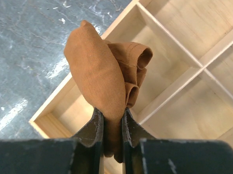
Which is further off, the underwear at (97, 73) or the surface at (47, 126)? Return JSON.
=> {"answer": "surface at (47, 126)"}
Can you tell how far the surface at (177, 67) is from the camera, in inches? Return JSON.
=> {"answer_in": 8.8}
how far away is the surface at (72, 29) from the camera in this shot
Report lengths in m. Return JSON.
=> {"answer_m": 0.244}
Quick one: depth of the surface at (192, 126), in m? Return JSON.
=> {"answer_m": 0.232}
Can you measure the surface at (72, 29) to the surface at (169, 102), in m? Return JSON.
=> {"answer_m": 0.190}
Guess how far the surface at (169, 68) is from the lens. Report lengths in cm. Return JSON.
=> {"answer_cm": 22.5}
